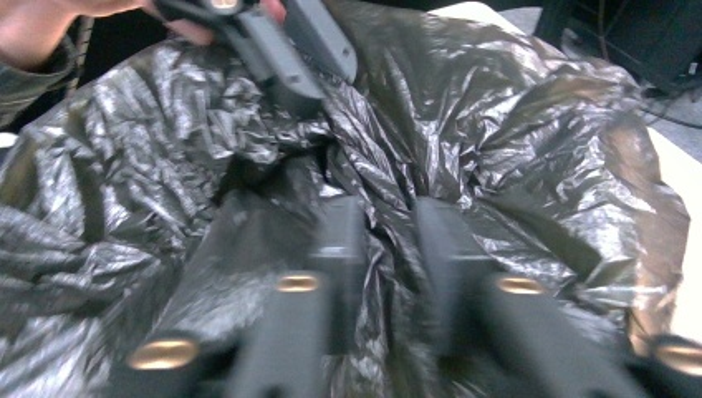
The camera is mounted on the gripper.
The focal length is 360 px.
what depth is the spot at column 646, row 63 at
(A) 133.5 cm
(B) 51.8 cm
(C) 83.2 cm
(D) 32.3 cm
A
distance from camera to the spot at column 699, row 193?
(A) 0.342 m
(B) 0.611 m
A
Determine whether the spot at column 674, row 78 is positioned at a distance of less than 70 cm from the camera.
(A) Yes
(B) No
B
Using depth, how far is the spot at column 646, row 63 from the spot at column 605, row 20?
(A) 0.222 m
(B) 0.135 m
A
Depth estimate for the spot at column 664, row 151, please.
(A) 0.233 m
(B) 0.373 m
B
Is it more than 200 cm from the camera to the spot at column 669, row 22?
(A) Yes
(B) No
B
